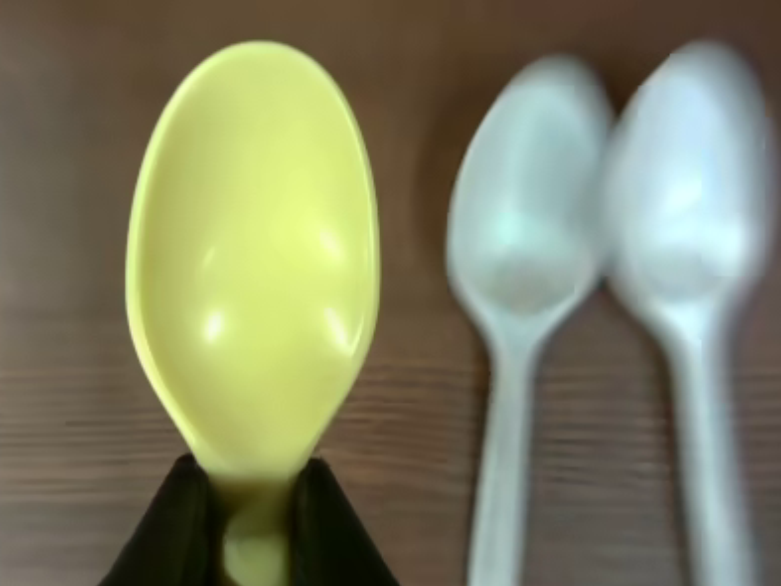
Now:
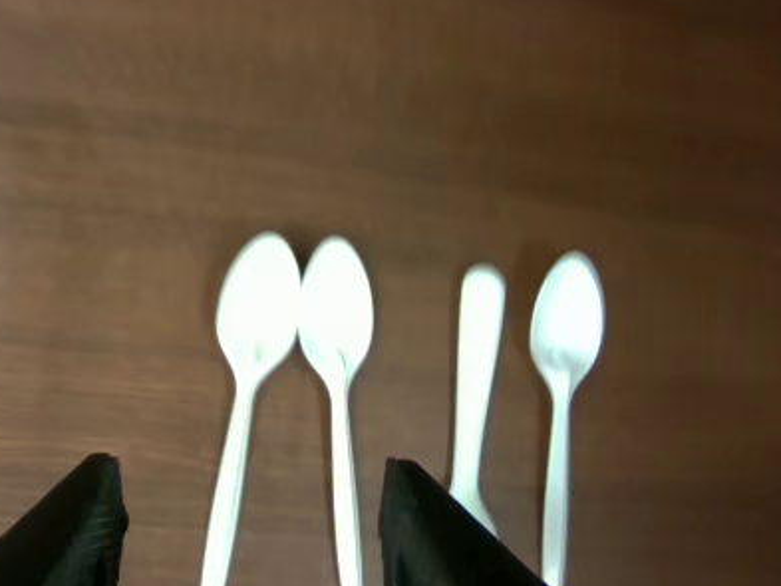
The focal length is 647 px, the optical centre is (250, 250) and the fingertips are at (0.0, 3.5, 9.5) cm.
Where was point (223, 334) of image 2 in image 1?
[463, 265]
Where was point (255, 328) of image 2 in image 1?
[520, 247]
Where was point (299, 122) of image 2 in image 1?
out of view
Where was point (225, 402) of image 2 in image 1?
[477, 380]
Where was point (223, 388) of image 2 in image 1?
[470, 357]
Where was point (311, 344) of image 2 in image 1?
[639, 260]
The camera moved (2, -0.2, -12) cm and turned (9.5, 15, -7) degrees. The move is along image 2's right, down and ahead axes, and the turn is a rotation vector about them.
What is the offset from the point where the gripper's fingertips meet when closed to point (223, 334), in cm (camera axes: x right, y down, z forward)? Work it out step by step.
Same point in image 1: (463, 265)
Lens distortion: small
Without the rotation = (463, 265) rotated by (-9.5, -15, 7) degrees = (279, 386)
Disparity in x = 279 − 223 = 56 px
Pixels from centre = 279 − 250 = 29 px
Depth = (focal length × move right − pixels from centre × move ahead) ÷ disparity = (647 × 2 − 29 × (-12)) ÷ 56 = (1294 − (-348)) ÷ 56 = 1642 ÷ 56 = 29.3 cm
Right of the camera = (x − centre x) × depth ÷ focal length = (223 − 250) × 29.3 ÷ 647 = -1.2 cm
Down from the camera = (y − centre y) × depth ÷ focal length = (334 − 250) × 29.3 ÷ 647 = 3.8 cm
Offset = (right, down, depth) − fingertips = (-1.2, 3.8, 29.3) − (0.0, 3.5, 9.5) = (-1.2, 0.3, 19.8) cm
Between the fingers? no
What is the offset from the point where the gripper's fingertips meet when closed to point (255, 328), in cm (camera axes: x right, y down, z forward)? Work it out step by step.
Same point in image 1: (520, 247)
Lens distortion: small
Without the rotation = (520, 247) rotated by (-9.5, -15, 7) degrees = (332, 373)
Disparity in x = 332 − 255 = 77 px
Pixels from centre = 332 − 250 = 82 px
Depth = (focal length × move right − pixels from centre × move ahead) ÷ disparity = (647 × 2 − 82 × (-12)) ÷ 77 = (1294 − (-984)) ÷ 77 = 2278 ÷ 77 = 29.6 cm
Right of the camera = (x − centre x) × depth ÷ focal length = (255 − 250) × 29.6 ÷ 647 = 0.2 cm
Down from the camera = (y − centre y) × depth ÷ focal length = (328 − 250) × 29.6 ÷ 647 = 3.6 cm
Offset = (right, down, depth) − fingertips = (0.2, 3.6, 29.6) − (0.0, 3.5, 9.5) = (0.2, 0.1, 20.1) cm
Between the fingers? no
